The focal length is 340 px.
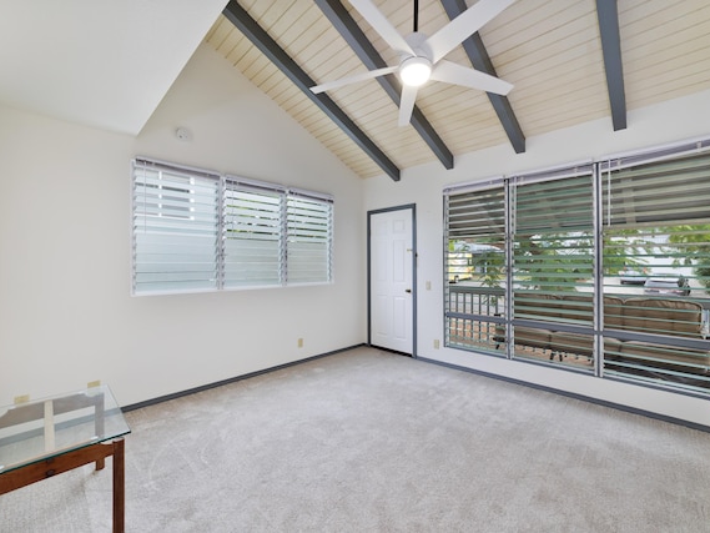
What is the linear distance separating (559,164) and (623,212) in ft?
2.39

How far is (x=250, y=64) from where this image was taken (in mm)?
3693

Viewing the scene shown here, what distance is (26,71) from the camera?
213 centimetres

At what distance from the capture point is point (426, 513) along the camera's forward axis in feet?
5.89

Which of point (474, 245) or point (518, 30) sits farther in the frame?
point (474, 245)

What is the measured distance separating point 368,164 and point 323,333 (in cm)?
241

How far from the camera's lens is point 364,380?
3770mm

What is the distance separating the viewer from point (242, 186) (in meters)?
3.78

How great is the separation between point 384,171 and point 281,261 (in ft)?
6.00

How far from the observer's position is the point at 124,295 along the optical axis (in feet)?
10.0

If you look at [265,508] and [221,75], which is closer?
[265,508]

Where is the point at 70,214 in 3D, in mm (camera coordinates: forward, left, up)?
(2812, 2257, 416)

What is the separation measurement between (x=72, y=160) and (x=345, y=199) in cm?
298

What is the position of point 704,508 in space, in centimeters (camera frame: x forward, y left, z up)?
(177, -187, -129)

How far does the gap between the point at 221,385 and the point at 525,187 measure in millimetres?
3804

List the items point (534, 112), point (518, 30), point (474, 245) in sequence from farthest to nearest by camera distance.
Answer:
point (474, 245) → point (534, 112) → point (518, 30)

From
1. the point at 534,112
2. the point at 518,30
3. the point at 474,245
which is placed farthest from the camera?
the point at 474,245

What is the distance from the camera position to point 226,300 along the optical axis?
3.71 metres

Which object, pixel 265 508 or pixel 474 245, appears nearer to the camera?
pixel 265 508

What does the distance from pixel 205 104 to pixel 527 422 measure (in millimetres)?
4210

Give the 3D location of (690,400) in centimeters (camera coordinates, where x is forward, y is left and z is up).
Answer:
(263, -266, -106)

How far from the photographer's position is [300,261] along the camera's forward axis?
14.3 feet

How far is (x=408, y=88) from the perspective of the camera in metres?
2.37
